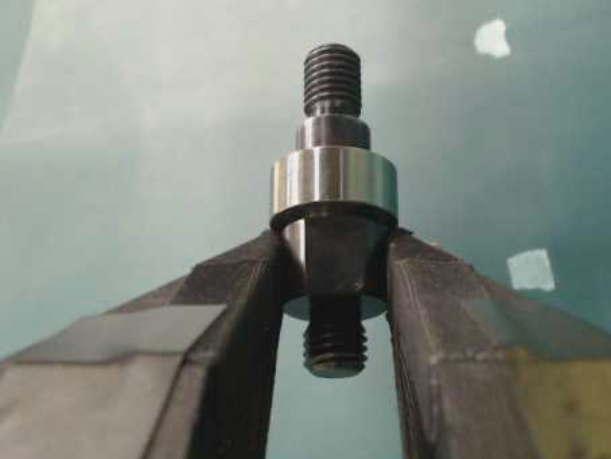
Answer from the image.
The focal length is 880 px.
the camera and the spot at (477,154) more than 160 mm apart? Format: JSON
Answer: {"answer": true}
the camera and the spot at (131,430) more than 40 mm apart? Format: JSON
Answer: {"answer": true}
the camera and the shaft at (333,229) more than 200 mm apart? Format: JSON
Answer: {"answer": false}
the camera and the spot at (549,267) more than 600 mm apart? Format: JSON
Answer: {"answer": false}
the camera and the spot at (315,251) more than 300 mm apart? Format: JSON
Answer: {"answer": false}
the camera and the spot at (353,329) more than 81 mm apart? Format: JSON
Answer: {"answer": true}
